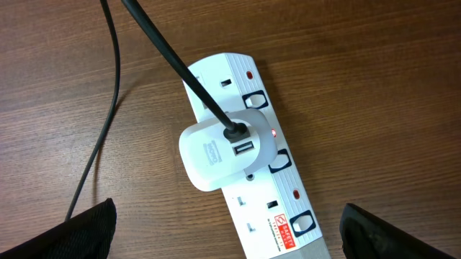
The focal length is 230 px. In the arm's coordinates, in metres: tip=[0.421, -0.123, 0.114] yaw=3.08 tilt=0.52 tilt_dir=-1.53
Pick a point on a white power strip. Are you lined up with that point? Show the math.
White power strip: at (271, 211)
Spot straight below the gripper: (236, 182)
Offset right in the picture ≈ 0.028 m
Offset up in the picture ≈ -0.023 m
Picture right, in the arm's axes = (cos(yaw), sin(yaw)) = (cos(3.08), sin(3.08)) = (-0.998, 0.062)
Picture up, in the arm's axes = (-sin(yaw), cos(yaw)) = (-0.062, -0.998)
Move = offset right · picture right + offset up · picture up = 0.028 · (-0.998, 0.062) + (-0.023) · (-0.062, -0.998) = (-0.027, 0.025) m
Target = tip + move = (0.421, -0.123) + (-0.027, 0.025) = (0.394, -0.098) m
Length of the move = √((-0.027)² + 0.025²) = 0.037 m
Lined up (within 0.02 m)? 0.037 ≥ 0.02, so no
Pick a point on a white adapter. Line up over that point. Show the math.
White adapter: at (220, 161)
Spot straight below the gripper: (236, 182)
Offset right in the picture ≈ -0.010 m
Offset up in the picture ≈ 0.018 m
Picture right, in the arm's axes = (cos(yaw), sin(yaw)) = (cos(3.08), sin(3.08)) = (-0.998, 0.062)
Picture up, in the arm's axes = (-sin(yaw), cos(yaw)) = (-0.062, -0.998)
Move = offset right · picture right + offset up · picture up = -0.010 · (-0.998, 0.062) + 0.018 · (-0.062, -0.998) = (0.009, -0.019) m
Target = tip + move = (0.421, -0.123) + (0.009, -0.019) = (0.430, -0.142) m
Length of the move = √(0.009² + (-0.019)²) = 0.021 m
Lined up to begin with (within 0.02 m)? 0.021 ≥ 0.02, so no
